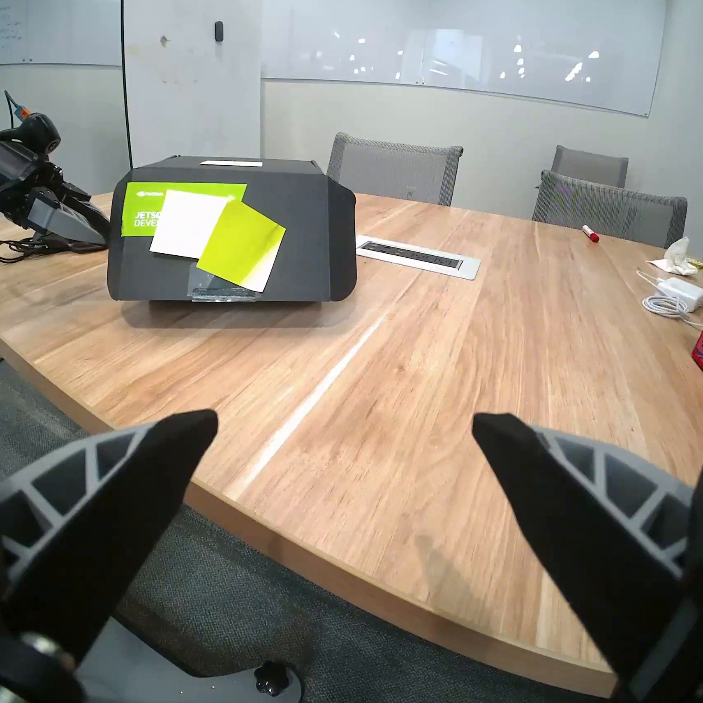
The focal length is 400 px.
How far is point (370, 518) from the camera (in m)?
0.245
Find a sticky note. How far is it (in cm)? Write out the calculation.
Pixel: (241, 252)
Edge pixels: (228, 281), (258, 211)
Size in pixels = √((258 - 228)² + (281 - 211)²) = 76 px
True size ≈ 8.4 cm
Depth = focal length · true size / size in pixels = 400 · 8.4 / 76 = 44.2 cm
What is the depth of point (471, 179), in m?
2.745
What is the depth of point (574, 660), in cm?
16.4
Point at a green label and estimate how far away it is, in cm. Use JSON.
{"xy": [142, 204], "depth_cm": 42.7}
